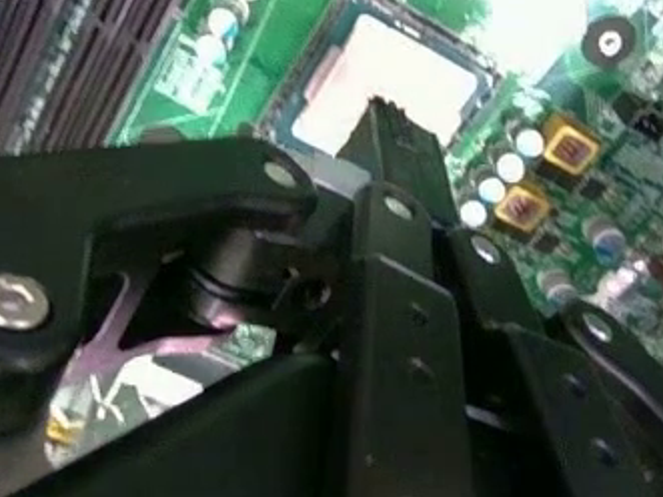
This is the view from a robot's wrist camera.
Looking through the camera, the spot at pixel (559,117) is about 7 inches away.
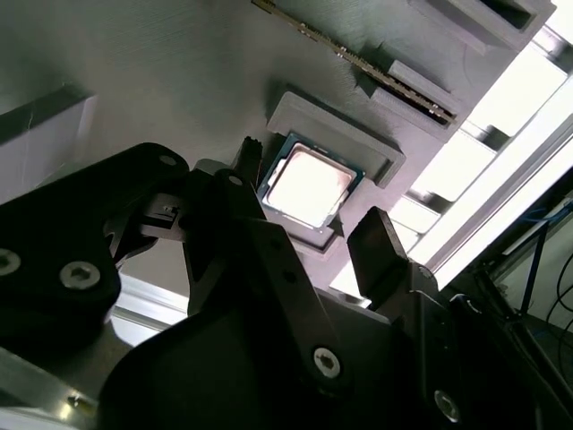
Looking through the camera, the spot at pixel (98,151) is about 6 inches away.
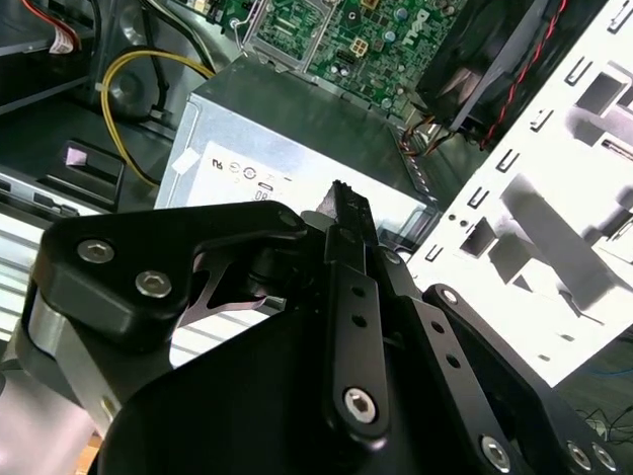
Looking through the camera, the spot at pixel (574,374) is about 68 inches away.
